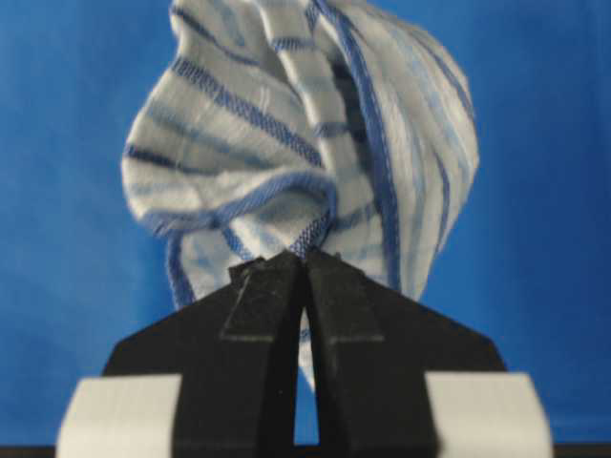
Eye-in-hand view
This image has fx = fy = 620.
> i need the depth for the spot at pixel x=155, y=336
In this image, the depth of the spot at pixel x=155, y=336 is roughly 87mm.
> From where this photo was taken, how far away is the spot at pixel x=151, y=289?
The distance from the camera to the spot at pixel x=151, y=289 is 393mm.
> I'm trying to figure out how much farther back the spot at pixel x=493, y=139 is than the spot at pixel x=171, y=356. Any idea?
The spot at pixel x=493, y=139 is more remote from the camera than the spot at pixel x=171, y=356 by 330mm.
